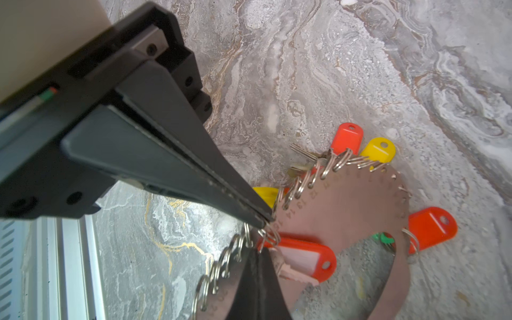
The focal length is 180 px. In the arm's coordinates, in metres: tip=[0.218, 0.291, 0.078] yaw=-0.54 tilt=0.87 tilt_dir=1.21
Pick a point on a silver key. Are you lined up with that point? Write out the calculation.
Silver key: at (283, 269)
Spot straight below the gripper: (271, 248)
Gap right in the image ≈ 0.013 m
Gap up in the image ≈ -0.006 m
Image right, in the arm's axes = (cos(yaw), sin(yaw)) = (cos(-0.54), sin(-0.54)) = (0.858, -0.514)
Image up, in the arm's axes = (-sin(yaw), cos(yaw)) = (0.514, 0.858)
Move = gap right · image right + gap up · image up = 0.013 · (0.858, -0.514) + (-0.006) · (0.514, 0.858) = (0.008, -0.012) m
Target = tip + move = (0.218, 0.291) + (0.008, -0.012) = (0.226, 0.279) m
Length of the move = √(0.008² + (-0.012)²) = 0.014 m
Lined up (within 0.02 m)? 0.014 < 0.02, so yes
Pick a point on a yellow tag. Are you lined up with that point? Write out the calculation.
Yellow tag: at (381, 150)
Spot straight below the gripper: (271, 248)
Gap right in the image ≈ 0.098 m
Gap up in the image ≈ 0.072 m
Image right, in the arm's axes = (cos(yaw), sin(yaw)) = (cos(-0.54), sin(-0.54)) = (0.858, -0.514)
Image up, in the arm's axes = (-sin(yaw), cos(yaw)) = (0.514, 0.858)
Move = gap right · image right + gap up · image up = 0.098 · (0.858, -0.514) + 0.072 · (0.514, 0.858) = (0.121, 0.011) m
Target = tip + move = (0.218, 0.291) + (0.121, 0.011) = (0.339, 0.302) m
Length of the move = √(0.121² + 0.011²) = 0.121 m
Lined up (within 0.02 m)? 0.121 ≥ 0.02, so no
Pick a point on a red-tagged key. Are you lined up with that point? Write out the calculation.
Red-tagged key: at (349, 134)
Spot straight below the gripper: (271, 248)
Gap right in the image ≈ 0.074 m
Gap up in the image ≈ 0.088 m
Image right, in the arm's axes = (cos(yaw), sin(yaw)) = (cos(-0.54), sin(-0.54)) = (0.858, -0.514)
Image up, in the arm's axes = (-sin(yaw), cos(yaw)) = (0.514, 0.858)
Move = gap right · image right + gap up · image up = 0.074 · (0.858, -0.514) + 0.088 · (0.514, 0.858) = (0.109, 0.037) m
Target = tip + move = (0.218, 0.291) + (0.109, 0.037) = (0.327, 0.328) m
Length of the move = √(0.109² + 0.037²) = 0.115 m
Lined up (within 0.02 m)? 0.115 ≥ 0.02, so no
